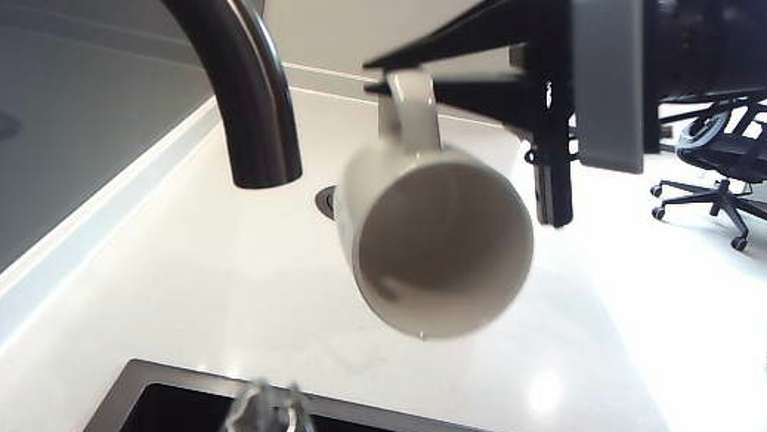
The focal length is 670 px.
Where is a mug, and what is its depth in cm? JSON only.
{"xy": [435, 227], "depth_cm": 33.7}
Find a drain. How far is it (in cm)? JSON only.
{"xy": [322, 201], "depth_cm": 93.4}
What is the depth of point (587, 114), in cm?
25.0
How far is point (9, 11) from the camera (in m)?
0.521
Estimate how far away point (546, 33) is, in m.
0.307
